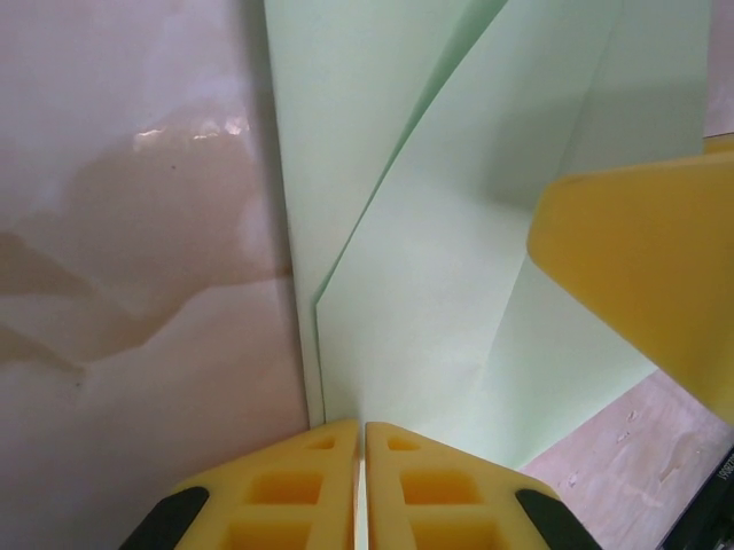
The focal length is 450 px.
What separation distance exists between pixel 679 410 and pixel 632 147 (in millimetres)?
178

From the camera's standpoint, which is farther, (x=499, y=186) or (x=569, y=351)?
(x=569, y=351)

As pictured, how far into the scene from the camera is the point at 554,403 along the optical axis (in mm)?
143

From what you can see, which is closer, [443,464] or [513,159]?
[443,464]

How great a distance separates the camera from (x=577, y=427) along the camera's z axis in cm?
16.4

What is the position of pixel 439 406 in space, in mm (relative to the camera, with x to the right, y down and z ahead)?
(20, 31, 111)

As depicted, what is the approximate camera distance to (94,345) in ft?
0.201

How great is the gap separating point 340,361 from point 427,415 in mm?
34

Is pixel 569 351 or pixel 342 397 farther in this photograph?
pixel 569 351

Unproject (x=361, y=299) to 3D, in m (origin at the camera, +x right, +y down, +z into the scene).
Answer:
(0.000, 0.004, 0.088)

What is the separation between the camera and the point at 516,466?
14.2 cm

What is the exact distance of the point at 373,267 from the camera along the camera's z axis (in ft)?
0.289

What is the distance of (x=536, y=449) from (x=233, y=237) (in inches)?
4.95

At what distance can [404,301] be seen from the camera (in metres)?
0.095

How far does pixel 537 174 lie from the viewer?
0.111 m

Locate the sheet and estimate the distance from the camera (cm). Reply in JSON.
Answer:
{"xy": [436, 288], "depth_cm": 10.1}

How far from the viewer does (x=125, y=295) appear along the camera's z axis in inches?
2.44
